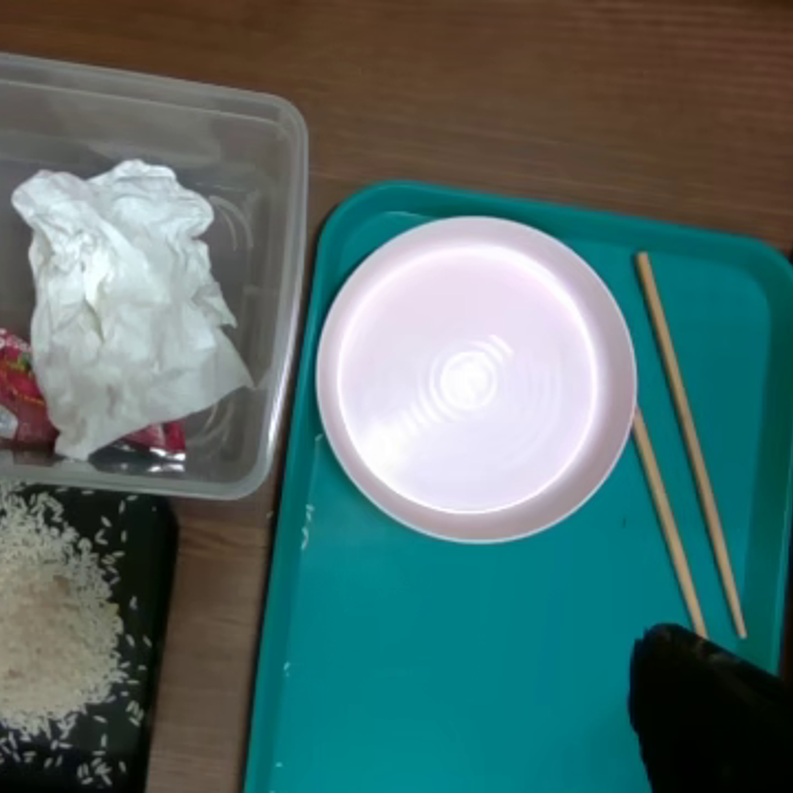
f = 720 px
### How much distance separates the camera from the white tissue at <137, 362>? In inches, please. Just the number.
14.8

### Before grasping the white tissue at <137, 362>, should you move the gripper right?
no

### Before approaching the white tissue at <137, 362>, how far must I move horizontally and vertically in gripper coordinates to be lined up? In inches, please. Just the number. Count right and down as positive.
-3.2, 3.0

